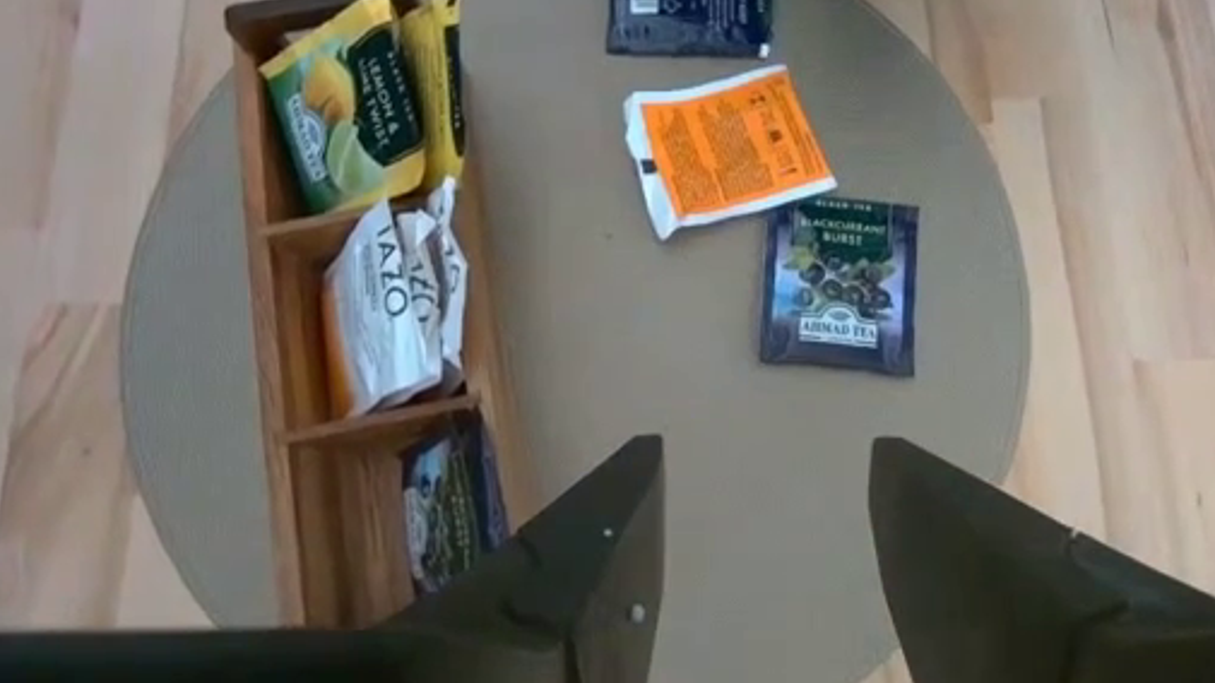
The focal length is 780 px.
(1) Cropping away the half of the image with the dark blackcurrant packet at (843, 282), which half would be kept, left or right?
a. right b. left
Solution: b
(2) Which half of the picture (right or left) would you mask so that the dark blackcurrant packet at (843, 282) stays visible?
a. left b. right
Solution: a
